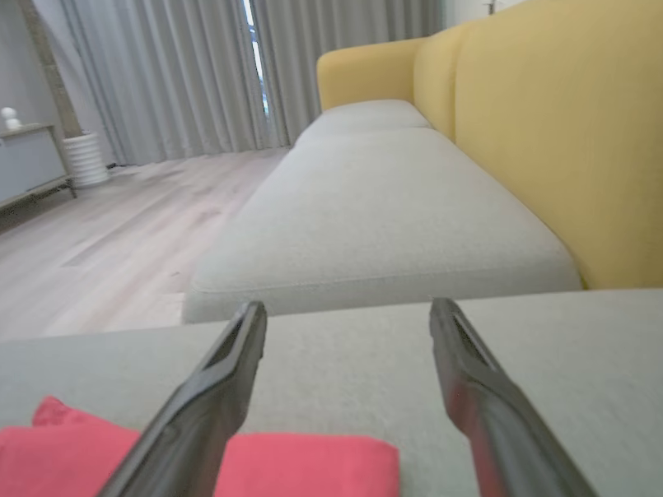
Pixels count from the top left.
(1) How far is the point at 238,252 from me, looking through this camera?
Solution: 609 mm
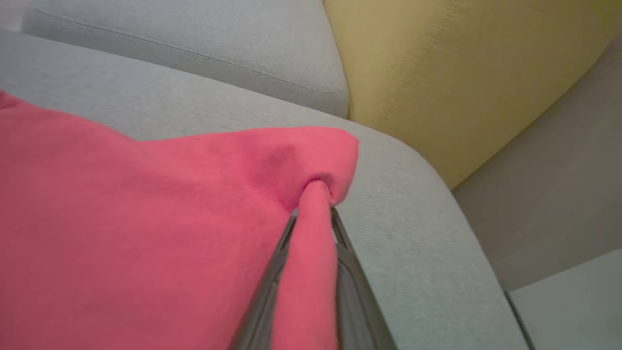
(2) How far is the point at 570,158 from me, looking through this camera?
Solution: 391 mm
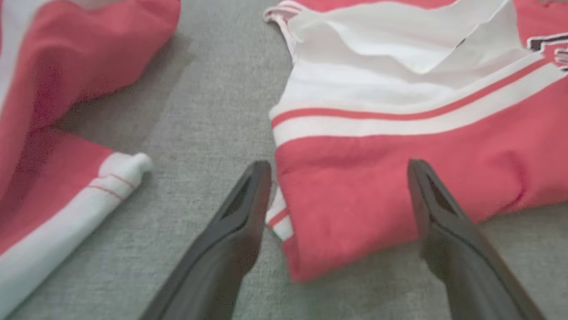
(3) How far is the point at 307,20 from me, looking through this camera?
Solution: 188 mm
